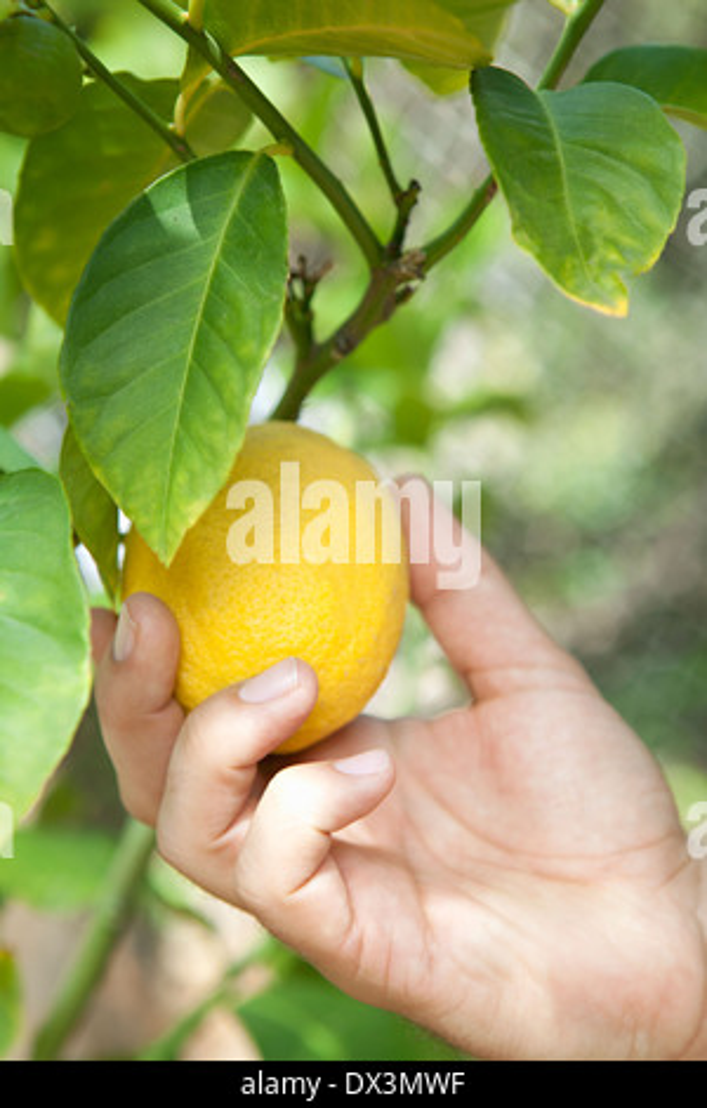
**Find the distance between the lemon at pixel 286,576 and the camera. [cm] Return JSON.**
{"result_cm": 45.3}

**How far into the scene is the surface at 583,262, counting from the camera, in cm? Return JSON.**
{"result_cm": 38.8}

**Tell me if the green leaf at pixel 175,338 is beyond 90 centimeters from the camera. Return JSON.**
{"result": false}

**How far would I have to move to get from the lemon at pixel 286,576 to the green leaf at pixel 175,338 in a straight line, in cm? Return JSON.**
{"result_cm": 8.0}

